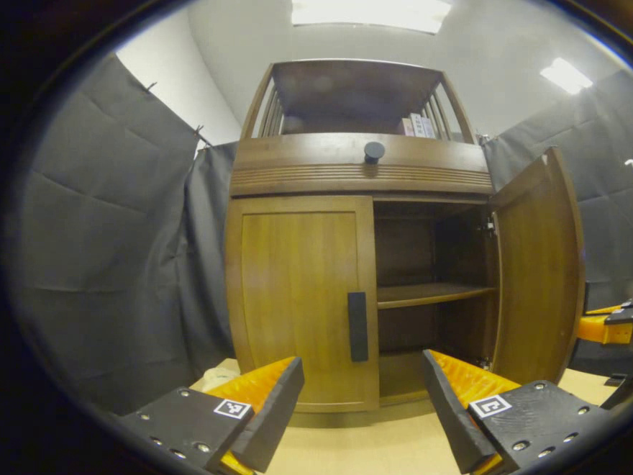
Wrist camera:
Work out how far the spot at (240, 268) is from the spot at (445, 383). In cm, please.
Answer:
roughly 34.3 centimetres
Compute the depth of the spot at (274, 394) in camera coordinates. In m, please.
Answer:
roughly 0.096 metres
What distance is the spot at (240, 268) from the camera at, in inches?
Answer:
roughly 14.5 inches
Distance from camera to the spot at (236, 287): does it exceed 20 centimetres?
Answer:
yes
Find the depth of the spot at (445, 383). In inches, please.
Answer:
roughly 3.4 inches
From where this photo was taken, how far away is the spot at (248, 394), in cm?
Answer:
roughly 9.2 centimetres
